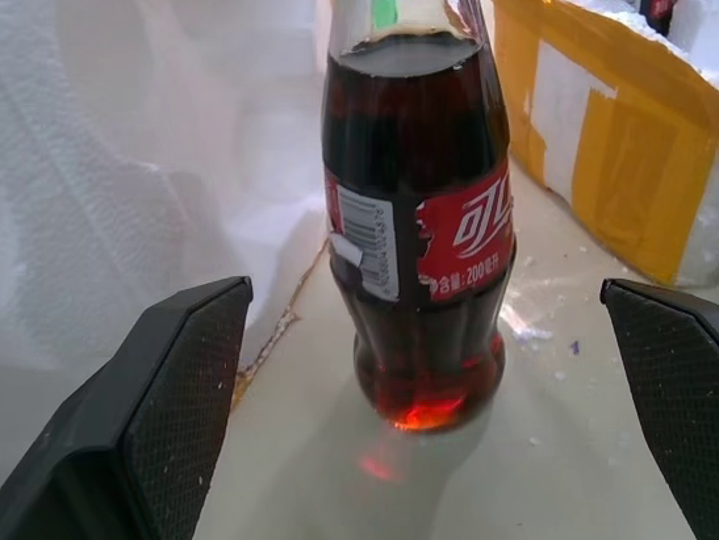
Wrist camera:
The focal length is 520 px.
How much is the distance from the spot at (598, 25) to the bottle located at (413, 254)? Answer in a sentence. -> distance from the spot at (598, 25) to the bottle located at (413, 254) is roughly 0.135 metres
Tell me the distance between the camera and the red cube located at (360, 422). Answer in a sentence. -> I don't see a red cube.
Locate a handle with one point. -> I can't answer that: there isn't a handle in the photo.
